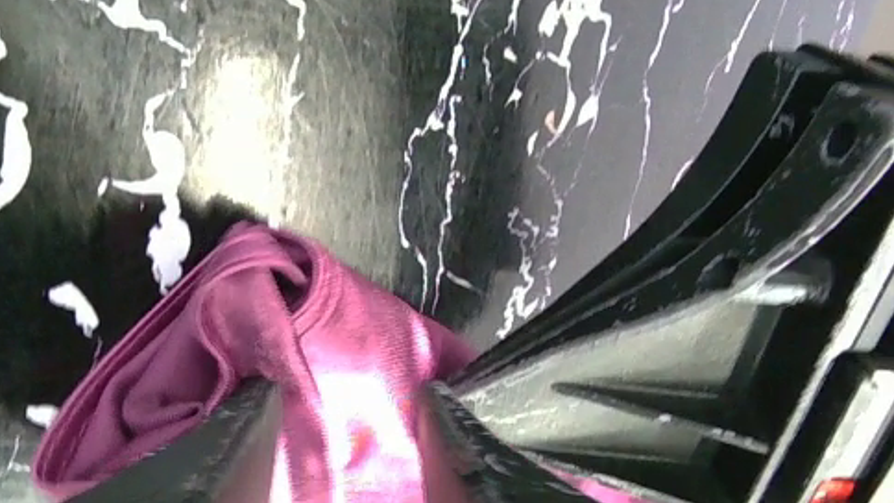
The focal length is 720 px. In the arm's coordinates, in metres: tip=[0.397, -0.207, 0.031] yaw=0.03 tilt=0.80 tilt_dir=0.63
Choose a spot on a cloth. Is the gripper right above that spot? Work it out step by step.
Cloth: pixel (270, 306)
Spot straight below the gripper: (338, 392)
Error right in the image ≈ -0.015 m
Error up in the image ≈ 0.024 m
Image right, in the arm's axes = (cos(yaw), sin(yaw)) = (cos(0.03), sin(0.03)) = (1.000, 0.030)
Image up, in the arm's axes = (-sin(yaw), cos(yaw)) = (-0.030, 1.000)
Move = error right * image right + error up * image up = -0.015 * (1.000, 0.030) + 0.024 * (-0.030, 1.000) = (-0.016, 0.024) m
New position = tip + move = (0.397, -0.207) + (-0.016, 0.024) = (0.381, -0.183) m
Length of the move = sqrt((-0.016)^2 + 0.024^2) = 0.029 m
Lined up (within 0.02 m)? 0.029 >= 0.02, so no
